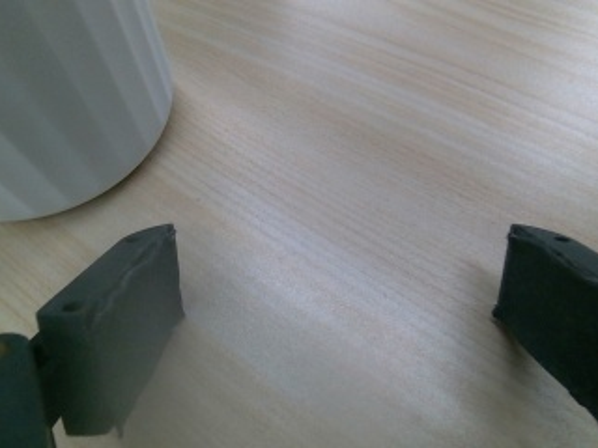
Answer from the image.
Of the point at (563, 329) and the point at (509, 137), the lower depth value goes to the point at (563, 329).
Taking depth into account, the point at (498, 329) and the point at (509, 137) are 6.3 cm apart.
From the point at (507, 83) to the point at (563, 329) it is 9.8 cm.
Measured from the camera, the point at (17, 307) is 10.4 cm away.
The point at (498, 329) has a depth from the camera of 9.9 cm.
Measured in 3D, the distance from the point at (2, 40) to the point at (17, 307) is 6.6 cm.
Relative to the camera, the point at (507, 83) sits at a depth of 13.8 cm.
